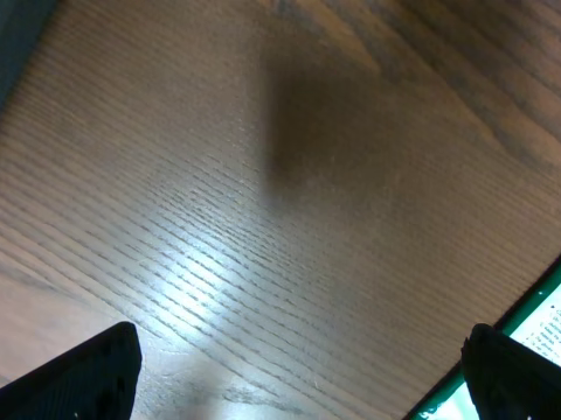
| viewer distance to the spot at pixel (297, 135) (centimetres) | 19.6 |
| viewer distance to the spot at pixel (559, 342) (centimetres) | 19.6 |
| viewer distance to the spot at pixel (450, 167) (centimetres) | 19.6 |
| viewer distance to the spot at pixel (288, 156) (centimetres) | 19.8 |
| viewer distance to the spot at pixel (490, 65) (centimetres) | 18.7 |
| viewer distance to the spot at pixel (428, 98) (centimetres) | 19.1 |
